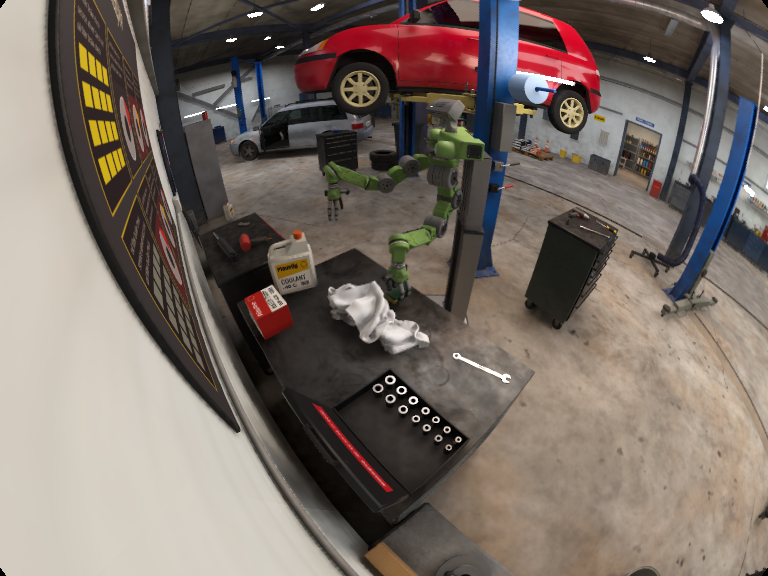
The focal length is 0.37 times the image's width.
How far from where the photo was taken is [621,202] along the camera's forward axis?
16.491 ft

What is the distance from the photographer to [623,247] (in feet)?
10.955

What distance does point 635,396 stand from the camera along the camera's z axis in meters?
1.559

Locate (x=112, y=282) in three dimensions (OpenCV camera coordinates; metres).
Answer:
(-0.257, -0.005, 0.184)

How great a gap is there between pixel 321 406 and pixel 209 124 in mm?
4440

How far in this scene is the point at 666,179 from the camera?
5.522m

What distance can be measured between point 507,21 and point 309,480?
315.3cm

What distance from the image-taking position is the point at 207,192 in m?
3.764

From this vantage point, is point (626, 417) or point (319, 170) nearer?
point (626, 417)

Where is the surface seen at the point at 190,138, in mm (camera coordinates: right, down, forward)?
(-2851, -2202, 3140)

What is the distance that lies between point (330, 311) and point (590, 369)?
6.786 ft

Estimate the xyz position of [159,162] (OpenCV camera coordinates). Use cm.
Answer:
(-135.7, -75.9, 123.8)

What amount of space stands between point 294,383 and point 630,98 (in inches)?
451.38

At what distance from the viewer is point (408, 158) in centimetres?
144.9

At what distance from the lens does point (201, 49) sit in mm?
6733

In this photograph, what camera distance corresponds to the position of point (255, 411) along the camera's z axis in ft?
3.038

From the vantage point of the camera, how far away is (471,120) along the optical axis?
397.34 inches

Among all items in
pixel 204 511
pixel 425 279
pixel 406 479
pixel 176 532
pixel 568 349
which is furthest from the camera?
pixel 425 279

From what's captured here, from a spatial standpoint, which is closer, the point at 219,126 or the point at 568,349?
the point at 568,349

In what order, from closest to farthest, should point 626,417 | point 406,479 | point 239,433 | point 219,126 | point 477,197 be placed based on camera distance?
point 239,433 < point 406,479 < point 477,197 < point 626,417 < point 219,126

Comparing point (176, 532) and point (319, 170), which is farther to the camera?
point (319, 170)

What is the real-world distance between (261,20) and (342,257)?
983.1cm

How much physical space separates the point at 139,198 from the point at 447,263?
2.808 meters
